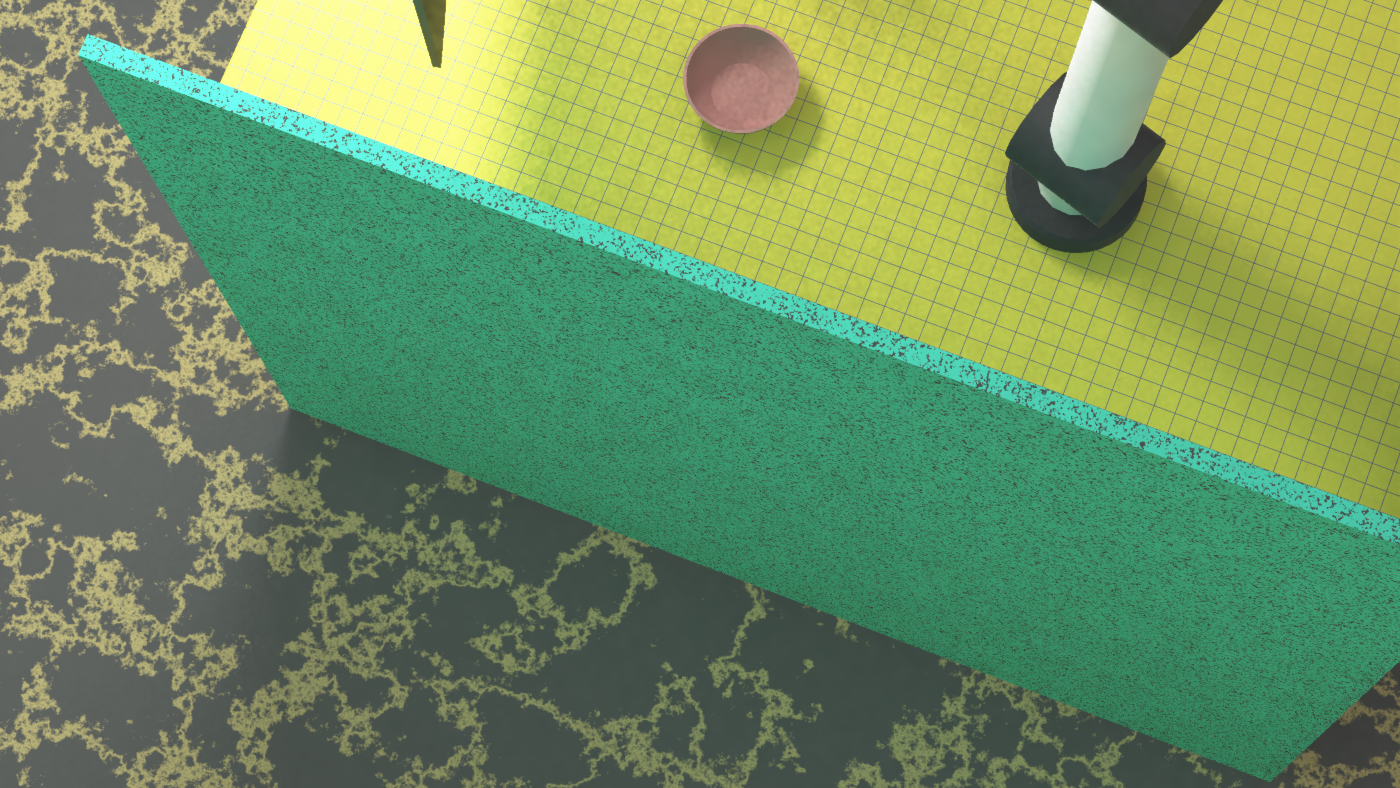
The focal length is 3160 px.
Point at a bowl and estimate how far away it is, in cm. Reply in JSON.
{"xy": [741, 78], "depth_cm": 303.2}
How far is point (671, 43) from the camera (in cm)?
304.8
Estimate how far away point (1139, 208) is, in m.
2.959
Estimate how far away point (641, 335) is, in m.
2.840
